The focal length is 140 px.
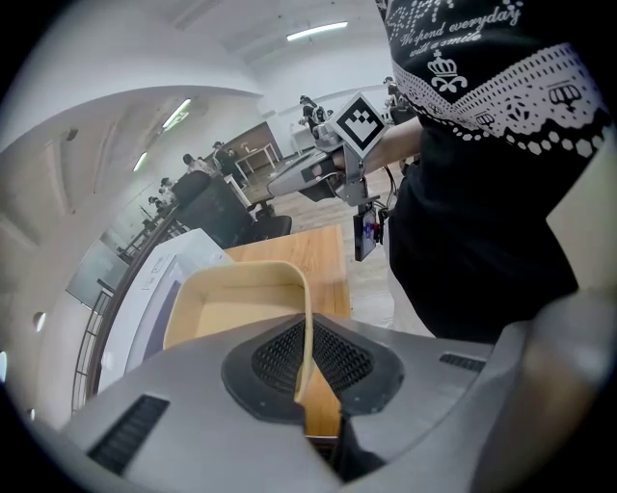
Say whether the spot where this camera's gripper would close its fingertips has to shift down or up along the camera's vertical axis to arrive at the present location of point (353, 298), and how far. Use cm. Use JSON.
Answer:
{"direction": "down", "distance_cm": 35.0}

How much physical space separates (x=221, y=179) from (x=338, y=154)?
1361 millimetres

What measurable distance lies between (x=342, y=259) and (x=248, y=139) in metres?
5.269

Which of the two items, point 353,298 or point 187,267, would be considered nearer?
point 187,267

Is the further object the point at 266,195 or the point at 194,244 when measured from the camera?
the point at 266,195

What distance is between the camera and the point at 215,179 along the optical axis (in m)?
1.100

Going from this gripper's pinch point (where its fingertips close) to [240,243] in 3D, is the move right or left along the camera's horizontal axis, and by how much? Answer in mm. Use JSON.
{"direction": "left", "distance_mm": 622}

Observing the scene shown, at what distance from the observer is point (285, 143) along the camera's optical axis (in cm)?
406.2

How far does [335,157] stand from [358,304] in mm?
1048

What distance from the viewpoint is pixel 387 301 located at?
93.4 centimetres

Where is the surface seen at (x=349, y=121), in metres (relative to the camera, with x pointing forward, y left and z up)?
(0.153, -0.056, 0.161)

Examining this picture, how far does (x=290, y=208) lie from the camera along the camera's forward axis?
7.280ft

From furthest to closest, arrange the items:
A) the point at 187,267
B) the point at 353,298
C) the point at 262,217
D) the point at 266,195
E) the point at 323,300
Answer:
the point at 262,217 → the point at 266,195 → the point at 353,298 → the point at 323,300 → the point at 187,267

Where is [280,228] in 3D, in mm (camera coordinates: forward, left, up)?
(1180, 217, 136)

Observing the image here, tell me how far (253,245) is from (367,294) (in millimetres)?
885

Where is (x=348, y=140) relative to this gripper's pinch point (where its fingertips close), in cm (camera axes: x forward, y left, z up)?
(5.2, -4.7, 19.0)

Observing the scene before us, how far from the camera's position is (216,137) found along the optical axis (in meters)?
3.661

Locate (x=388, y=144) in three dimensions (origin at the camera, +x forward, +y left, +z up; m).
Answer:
(0.183, -0.128, 0.157)

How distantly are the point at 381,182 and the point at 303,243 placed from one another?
1.942 m

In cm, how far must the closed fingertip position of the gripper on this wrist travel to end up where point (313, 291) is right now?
28.5

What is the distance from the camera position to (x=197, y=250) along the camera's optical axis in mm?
283

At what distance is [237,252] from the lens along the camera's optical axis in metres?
0.624

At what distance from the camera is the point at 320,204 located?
2.004m

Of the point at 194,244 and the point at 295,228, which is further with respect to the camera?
the point at 295,228

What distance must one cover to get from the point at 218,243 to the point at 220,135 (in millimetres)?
4835

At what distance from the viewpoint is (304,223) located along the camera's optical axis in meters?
1.843

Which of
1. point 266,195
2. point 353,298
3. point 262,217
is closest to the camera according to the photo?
point 353,298
